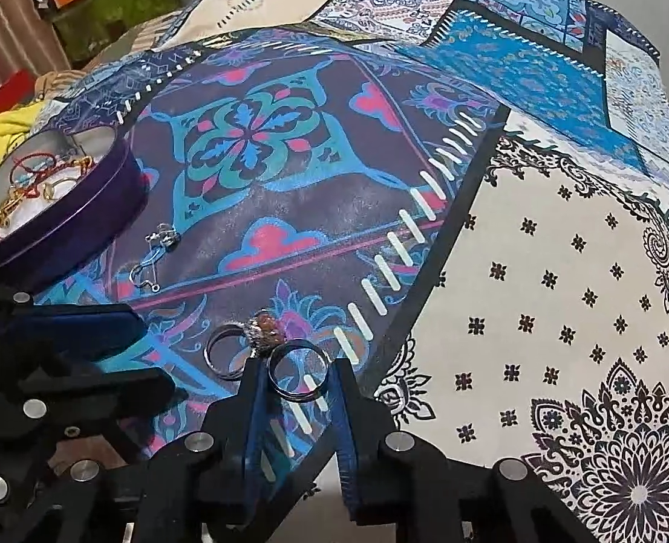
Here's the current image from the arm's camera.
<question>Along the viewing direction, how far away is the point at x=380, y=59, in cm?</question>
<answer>approx. 20.9 cm</answer>
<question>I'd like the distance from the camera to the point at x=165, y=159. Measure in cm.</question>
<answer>approx. 17.5 cm</answer>
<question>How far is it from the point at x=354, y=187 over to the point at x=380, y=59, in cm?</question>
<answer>approx. 12.1 cm</answer>
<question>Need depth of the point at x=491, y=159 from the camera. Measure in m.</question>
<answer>approx. 0.149 m</answer>
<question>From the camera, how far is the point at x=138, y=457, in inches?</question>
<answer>approx. 4.0 in</answer>
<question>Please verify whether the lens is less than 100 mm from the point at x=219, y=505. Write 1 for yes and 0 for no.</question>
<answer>1</answer>
